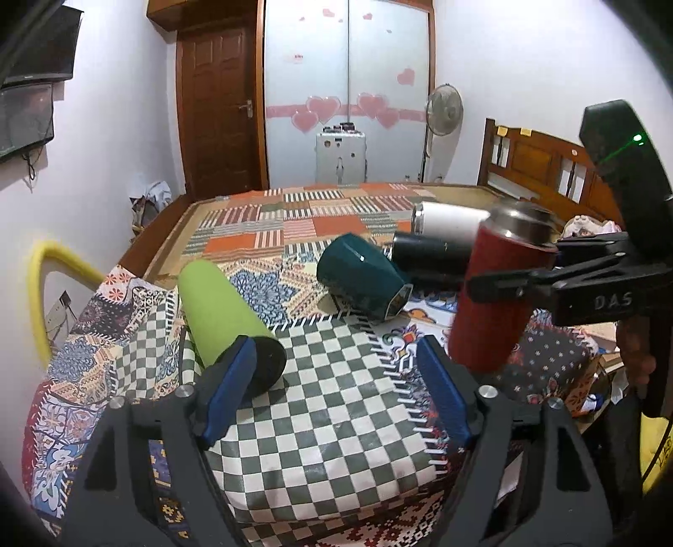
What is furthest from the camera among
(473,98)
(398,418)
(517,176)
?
(473,98)

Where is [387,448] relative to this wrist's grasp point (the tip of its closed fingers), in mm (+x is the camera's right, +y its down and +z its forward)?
(36, 93, 21)

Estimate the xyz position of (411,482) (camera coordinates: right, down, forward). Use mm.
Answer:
(53, 150, 131)

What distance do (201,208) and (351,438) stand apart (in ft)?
4.137

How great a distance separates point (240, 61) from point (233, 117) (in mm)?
635

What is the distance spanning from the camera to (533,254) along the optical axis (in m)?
0.119

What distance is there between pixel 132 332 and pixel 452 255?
0.548 m

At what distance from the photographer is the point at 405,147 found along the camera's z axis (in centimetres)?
213.7

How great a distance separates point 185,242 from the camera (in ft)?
2.758

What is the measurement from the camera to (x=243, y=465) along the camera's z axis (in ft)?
0.453

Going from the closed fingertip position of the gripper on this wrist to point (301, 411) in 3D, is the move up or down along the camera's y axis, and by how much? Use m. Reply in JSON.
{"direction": "down", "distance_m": 0.076}

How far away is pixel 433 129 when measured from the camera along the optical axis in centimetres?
160.9

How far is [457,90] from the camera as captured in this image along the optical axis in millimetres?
1443

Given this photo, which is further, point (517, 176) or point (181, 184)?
point (181, 184)

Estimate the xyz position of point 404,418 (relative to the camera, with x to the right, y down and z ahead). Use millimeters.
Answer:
(52, 114, 173)

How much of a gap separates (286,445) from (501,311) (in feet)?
0.575

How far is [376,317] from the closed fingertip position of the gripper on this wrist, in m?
0.135

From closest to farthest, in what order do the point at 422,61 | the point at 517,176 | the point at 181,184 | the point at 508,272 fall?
the point at 508,272 → the point at 517,176 → the point at 422,61 → the point at 181,184

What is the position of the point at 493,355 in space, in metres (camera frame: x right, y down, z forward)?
(0.111, 0.060, 0.152)

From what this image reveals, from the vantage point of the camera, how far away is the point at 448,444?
14.8cm

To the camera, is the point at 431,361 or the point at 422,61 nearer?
the point at 431,361

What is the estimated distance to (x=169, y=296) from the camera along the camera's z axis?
0.323 m

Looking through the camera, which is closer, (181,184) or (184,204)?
(184,204)

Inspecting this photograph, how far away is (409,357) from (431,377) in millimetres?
141

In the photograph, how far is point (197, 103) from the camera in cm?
194.1

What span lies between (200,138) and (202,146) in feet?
0.308

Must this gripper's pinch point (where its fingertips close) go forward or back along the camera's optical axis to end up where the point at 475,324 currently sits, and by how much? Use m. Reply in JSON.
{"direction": "forward", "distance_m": 0.023}
